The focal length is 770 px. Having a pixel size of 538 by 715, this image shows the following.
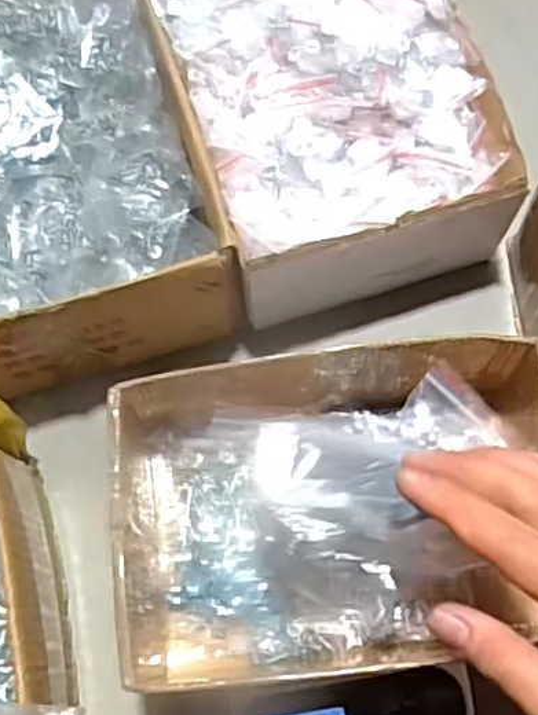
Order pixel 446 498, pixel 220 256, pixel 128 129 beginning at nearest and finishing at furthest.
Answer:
pixel 446 498 → pixel 220 256 → pixel 128 129

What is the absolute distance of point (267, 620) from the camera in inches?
17.78

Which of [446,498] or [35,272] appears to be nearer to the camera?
[446,498]

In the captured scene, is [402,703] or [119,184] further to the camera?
[119,184]

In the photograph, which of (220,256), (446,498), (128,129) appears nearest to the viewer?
(446,498)

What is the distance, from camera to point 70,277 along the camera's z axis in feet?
1.72

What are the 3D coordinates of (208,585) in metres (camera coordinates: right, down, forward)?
(-0.036, 0.137, 0.461)

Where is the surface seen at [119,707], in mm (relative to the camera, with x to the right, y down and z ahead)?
(-95, 222, 484)

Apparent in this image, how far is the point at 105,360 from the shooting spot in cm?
54.1

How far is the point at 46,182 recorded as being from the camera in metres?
0.56

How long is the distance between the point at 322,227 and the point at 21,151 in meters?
0.22

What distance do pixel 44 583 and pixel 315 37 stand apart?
1.293ft

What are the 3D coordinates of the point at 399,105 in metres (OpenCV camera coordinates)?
(0.090, -0.173, 0.535)

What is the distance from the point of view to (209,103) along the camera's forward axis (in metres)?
0.53

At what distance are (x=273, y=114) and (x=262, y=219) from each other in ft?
0.28

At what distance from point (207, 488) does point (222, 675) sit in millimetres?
111

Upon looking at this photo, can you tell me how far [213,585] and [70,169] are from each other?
309 mm

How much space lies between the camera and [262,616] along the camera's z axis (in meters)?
0.45

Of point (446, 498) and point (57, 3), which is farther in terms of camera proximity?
point (57, 3)

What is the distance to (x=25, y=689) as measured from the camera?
384 millimetres

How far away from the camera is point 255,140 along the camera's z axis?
533 millimetres

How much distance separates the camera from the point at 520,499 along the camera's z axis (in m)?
0.30

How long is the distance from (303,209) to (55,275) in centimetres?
17.1
